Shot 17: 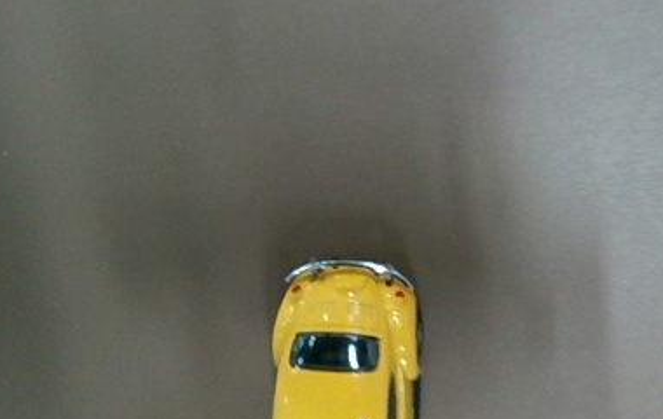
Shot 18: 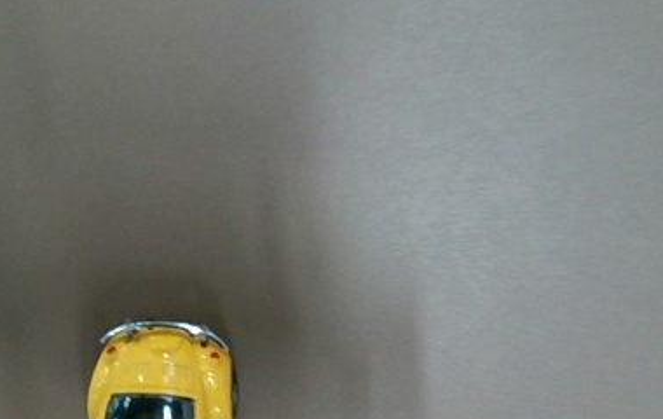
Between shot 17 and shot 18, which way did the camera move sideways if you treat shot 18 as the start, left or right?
Left.
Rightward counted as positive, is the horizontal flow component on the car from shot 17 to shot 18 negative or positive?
Negative.
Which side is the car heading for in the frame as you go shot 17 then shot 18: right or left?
Left.
